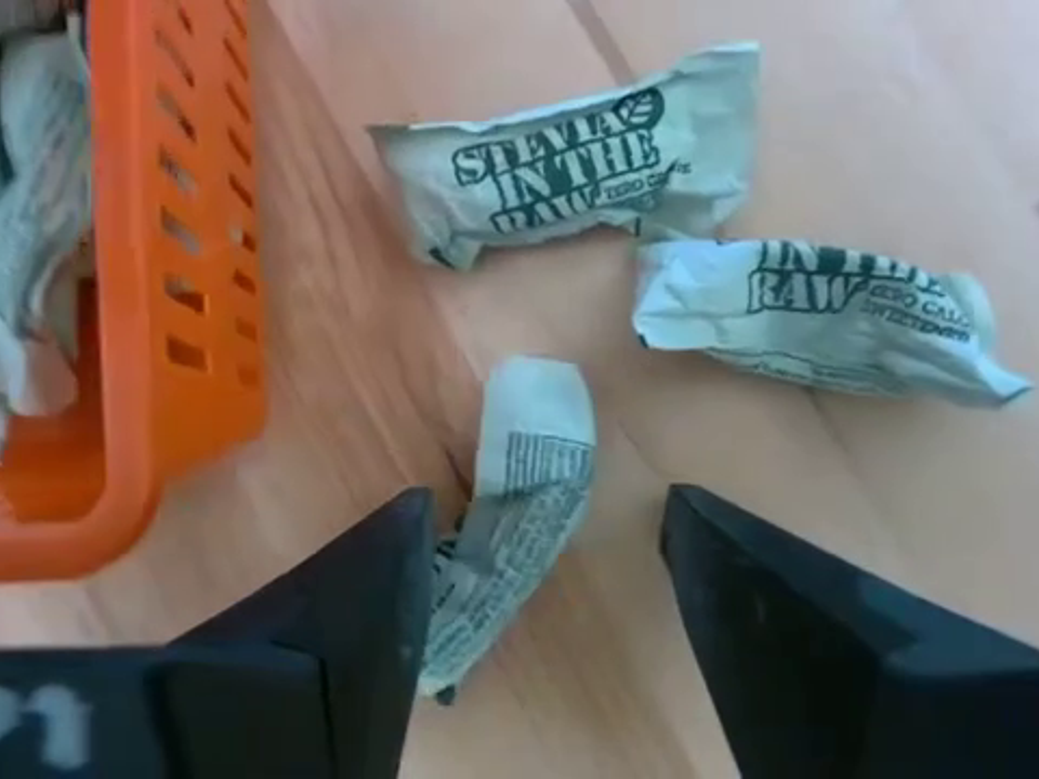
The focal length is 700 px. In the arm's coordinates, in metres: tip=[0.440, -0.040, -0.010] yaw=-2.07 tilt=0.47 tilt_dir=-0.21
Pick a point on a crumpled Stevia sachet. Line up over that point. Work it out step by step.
Crumpled Stevia sachet: pixel (516, 503)
Spot straight below the gripper: (558, 518)
Gap right in the image: about -0.005 m
Gap up in the image: about 0.003 m
Image right, in the arm's axes = (cos(yaw), sin(yaw)) = (cos(-2.07), sin(-2.07)) = (-0.479, -0.878)
Image up, in the arm's axes = (-sin(yaw), cos(yaw)) = (0.878, -0.479)
Move = gap right * image right + gap up * image up = -0.005 * (-0.479, -0.878) + 0.003 * (0.878, -0.479) = (0.005, 0.003) m
Goal = tip + move = (0.440, -0.040) + (0.005, 0.003) = (0.445, -0.037) m
Length of the move = sqrt(0.005^2 + 0.003^2) = 0.006 m
Lined up before moving (within 0.02 m)? 0.006 < 0.02, so yes
